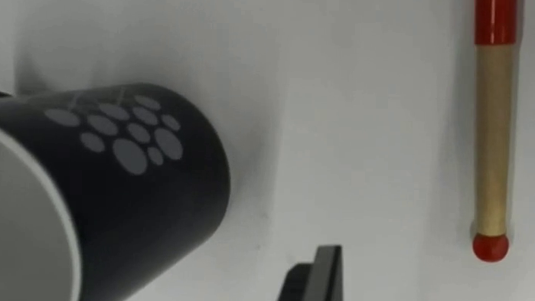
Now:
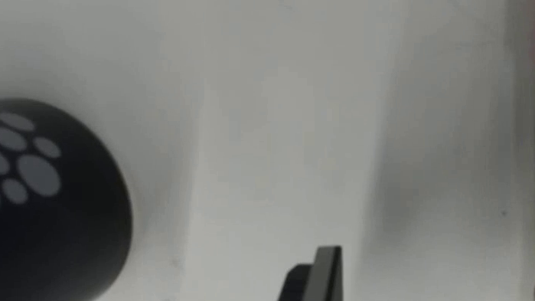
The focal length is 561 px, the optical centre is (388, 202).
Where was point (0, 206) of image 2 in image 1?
[147, 167]
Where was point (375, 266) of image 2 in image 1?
[426, 217]
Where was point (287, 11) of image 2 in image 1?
[354, 8]
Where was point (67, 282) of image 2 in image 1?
[189, 226]
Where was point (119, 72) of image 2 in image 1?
[219, 60]
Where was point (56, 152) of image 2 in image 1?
[177, 125]
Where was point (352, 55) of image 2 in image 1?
[408, 42]
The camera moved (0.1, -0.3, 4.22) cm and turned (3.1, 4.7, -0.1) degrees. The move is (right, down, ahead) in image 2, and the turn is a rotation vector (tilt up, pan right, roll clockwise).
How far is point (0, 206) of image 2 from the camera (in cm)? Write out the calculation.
Same point in image 1: (147, 167)
Lens distortion: small
Without the rotation = (147, 167) rotated by (-3.1, -4.7, 0.1) degrees = (91, 196)
Disparity in x = 91 - 0 = 91 px
Pixels from centre = 91 - 388 = -297 px
Depth = (focal length * move right - pixels from centre * move ahead) / disparity = (561 * 0.1 - (-297) * 4.22) / 91 = (56.1 - (-1253.34)) / 91 = 1309.44 / 91 = 14.4 cm
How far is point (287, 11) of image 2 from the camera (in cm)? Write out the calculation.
Same point in image 1: (354, 8)
Lens distortion: small
Without the rotation = (354, 8) rotated by (-3.1, -4.7, 0.1) degrees = (309, 40)
Disparity in y = 40 - 11 = 29 px
Pixels from centre = 40 - 202 = -162 px
Depth = (focal length * move down - pixels from centre * move ahead) / disparity = (561 * (-0.3) - (-162) * 4.22) / 29 = (-168.3 - (-683.64)) / 29 = 515.34 / 29 = 17.8 cm
